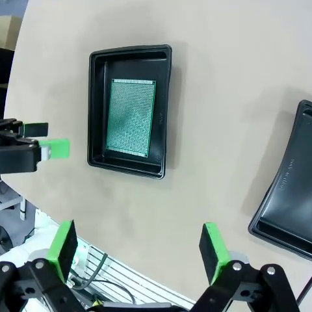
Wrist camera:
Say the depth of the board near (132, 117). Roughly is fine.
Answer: Approximately 36 cm
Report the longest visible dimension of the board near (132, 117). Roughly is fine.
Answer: Approximately 12 cm
